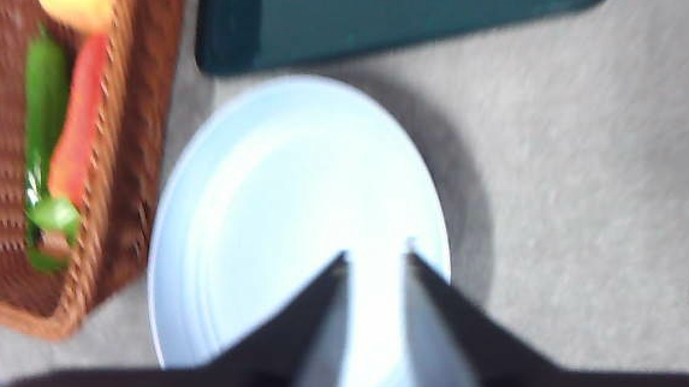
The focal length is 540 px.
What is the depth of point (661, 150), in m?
0.217
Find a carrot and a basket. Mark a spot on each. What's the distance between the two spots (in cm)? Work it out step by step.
Carrot: at (77, 114), depth ≈ 35.9 cm
Basket: at (144, 101), depth ≈ 33.6 cm
Gap in the image plane ≈ 5.4 cm
Depth gap = 35.9 − 33.6 = 2.3 cm
Straight-line distance = √(gap in the image plane² + depth gap²) = √(5.4² + 2.3²) = 5.9 cm
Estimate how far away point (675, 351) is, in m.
0.203
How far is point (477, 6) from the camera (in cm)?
26.7
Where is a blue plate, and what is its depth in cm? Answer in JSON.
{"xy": [295, 174], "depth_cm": 31.4}
